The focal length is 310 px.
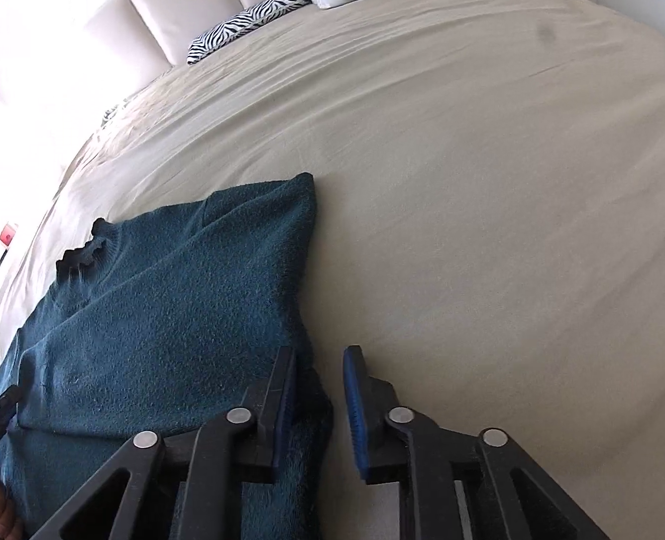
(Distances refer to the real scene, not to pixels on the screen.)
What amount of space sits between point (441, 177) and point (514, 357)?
3.94 inches

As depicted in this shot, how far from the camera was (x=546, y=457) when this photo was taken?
7.1 centimetres

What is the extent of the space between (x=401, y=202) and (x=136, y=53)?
1644mm

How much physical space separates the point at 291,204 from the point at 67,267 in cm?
30.6

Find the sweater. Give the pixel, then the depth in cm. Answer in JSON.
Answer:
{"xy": [168, 315], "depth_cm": 16.6}

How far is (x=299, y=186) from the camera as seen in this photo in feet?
0.603

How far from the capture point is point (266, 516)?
86mm

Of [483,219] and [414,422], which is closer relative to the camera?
[414,422]

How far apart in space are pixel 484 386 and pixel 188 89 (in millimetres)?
848

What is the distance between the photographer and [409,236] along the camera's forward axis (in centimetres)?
14.2

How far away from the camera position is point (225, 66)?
0.599 m

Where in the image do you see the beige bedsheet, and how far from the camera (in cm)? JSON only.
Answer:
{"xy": [504, 205], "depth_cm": 13.1}

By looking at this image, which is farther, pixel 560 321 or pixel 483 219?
pixel 483 219

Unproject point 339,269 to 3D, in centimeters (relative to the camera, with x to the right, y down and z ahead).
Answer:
(0.3, 0.0, 14.6)

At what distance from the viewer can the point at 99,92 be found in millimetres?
1076

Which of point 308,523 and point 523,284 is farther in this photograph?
point 523,284

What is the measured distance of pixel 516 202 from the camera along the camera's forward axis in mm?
129

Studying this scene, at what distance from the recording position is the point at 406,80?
229 millimetres

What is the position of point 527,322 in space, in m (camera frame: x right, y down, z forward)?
(0.074, 0.020, 0.100)
